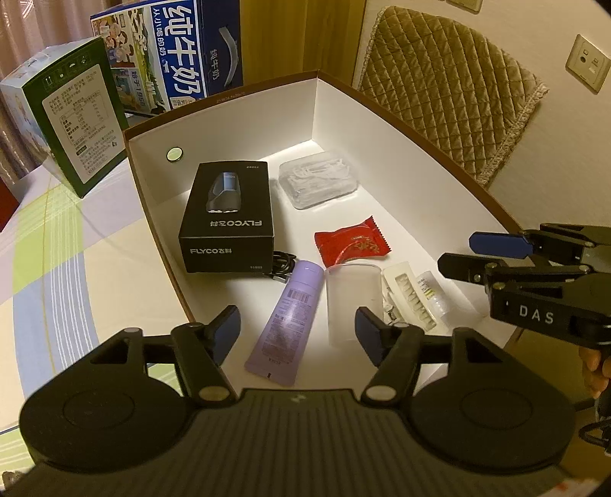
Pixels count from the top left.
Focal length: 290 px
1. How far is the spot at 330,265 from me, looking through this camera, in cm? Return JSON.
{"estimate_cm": 28.2}
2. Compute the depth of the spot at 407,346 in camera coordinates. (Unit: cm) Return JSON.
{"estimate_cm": 8.2}
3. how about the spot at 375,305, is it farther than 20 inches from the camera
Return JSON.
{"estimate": false}
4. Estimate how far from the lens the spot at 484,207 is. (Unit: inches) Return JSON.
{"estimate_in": 8.5}
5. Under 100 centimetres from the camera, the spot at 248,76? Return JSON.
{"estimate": true}
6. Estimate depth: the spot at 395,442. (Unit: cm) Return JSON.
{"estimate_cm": 4.3}
